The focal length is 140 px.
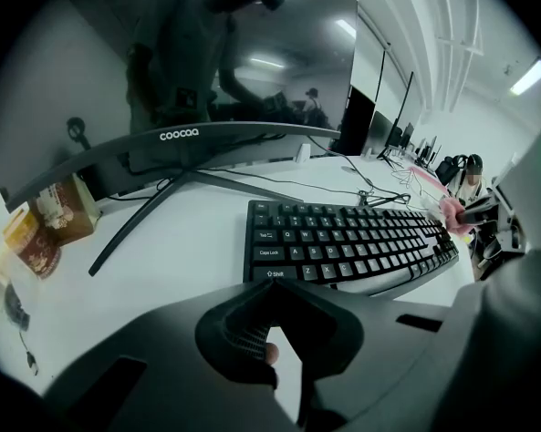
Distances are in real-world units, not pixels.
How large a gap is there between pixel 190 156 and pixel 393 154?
1.627 meters

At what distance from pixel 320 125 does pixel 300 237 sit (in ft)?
0.728

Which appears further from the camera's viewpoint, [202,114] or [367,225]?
[367,225]

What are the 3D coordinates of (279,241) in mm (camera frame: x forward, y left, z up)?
(135, -9, -25)

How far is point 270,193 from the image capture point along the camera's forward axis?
23.1 centimetres

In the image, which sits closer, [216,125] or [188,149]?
[216,125]

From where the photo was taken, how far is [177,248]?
0.468 feet

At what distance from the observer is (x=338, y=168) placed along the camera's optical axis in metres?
0.415

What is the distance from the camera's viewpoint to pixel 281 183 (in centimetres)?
28.5

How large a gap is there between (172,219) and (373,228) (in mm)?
277

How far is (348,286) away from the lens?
0.375 feet

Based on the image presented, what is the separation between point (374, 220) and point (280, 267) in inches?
6.18

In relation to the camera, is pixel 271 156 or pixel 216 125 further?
pixel 271 156

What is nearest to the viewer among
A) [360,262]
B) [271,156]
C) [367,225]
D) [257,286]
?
[257,286]

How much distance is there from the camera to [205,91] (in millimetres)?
112

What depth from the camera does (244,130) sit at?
163 millimetres

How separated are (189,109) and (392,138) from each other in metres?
0.762

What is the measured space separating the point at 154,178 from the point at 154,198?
0.070 m

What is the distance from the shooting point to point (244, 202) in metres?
0.218

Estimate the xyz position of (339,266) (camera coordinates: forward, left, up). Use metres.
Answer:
(0.119, -0.066, -0.049)

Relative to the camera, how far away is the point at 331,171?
0.378 m

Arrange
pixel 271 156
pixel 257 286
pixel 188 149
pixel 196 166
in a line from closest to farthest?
pixel 257 286, pixel 188 149, pixel 196 166, pixel 271 156

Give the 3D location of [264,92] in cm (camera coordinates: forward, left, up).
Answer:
(14.4, 0.9, 16.3)
